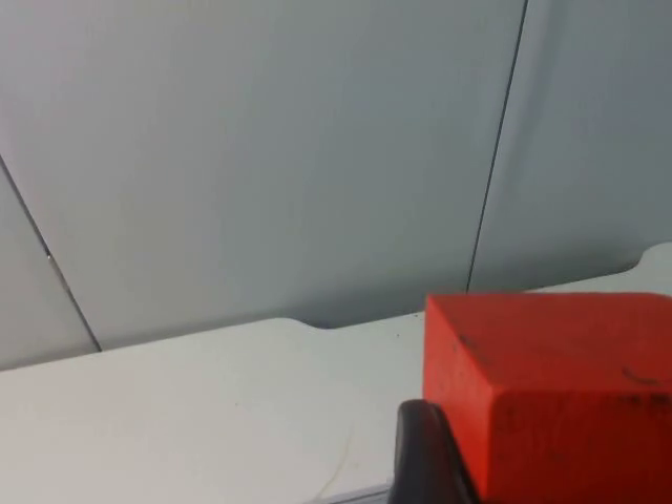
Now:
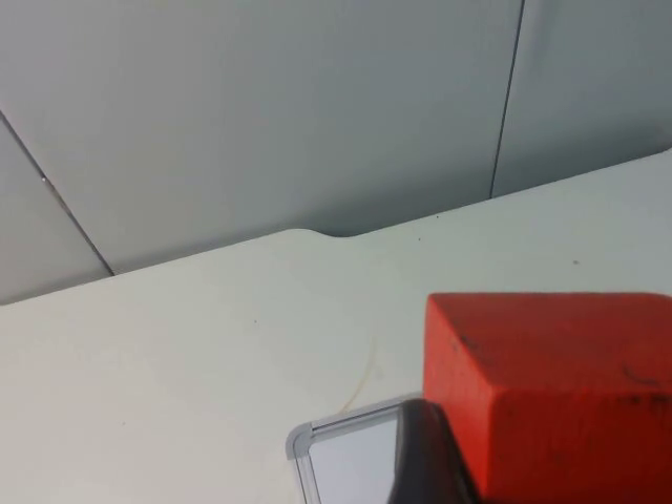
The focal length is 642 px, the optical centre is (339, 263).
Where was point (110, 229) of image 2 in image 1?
[105, 306]
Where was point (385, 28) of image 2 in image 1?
[380, 144]
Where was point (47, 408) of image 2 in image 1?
[23, 480]
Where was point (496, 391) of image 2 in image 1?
on the gripper
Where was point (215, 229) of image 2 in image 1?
[205, 312]
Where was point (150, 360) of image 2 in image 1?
[130, 438]
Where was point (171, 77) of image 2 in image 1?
[184, 171]
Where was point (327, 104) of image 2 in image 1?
[322, 205]
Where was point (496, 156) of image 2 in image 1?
[473, 263]
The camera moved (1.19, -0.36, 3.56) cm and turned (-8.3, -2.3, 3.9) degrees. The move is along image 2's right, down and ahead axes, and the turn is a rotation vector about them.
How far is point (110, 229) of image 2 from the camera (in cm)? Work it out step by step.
In image 1: (105, 306)
Lens distortion: small
Without the rotation = (105, 306) rotated by (8.3, 2.3, -3.9) degrees = (134, 228)
Shift in x = 134 - 110 = 24 px
Pixels from centre = 134 - 339 = -205 px
Depth = (focal length × move right - pixels from centre × move ahead) / shift = (642 × 1.19 - (-205) × 3.56) / 24 = (763.98 - (-729.8)) / 24 = 1493.78 / 24 = 62.2 cm
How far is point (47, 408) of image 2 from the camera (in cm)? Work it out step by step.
In image 1: (23, 480)
Lens distortion: small
Without the rotation = (23, 480) rotated by (8.3, 2.3, -3.9) degrees = (77, 396)
Shift in x = 77 - 47 = 30 px
Pixels from centre = 77 - 339 = -262 px
Depth = (focal length × move right - pixels from centre × move ahead) / shift = (642 × 1.19 - (-262) × 3.56) / 30 = (763.98 - (-932.72)) / 30 = 1696.7 / 30 = 56.6 cm
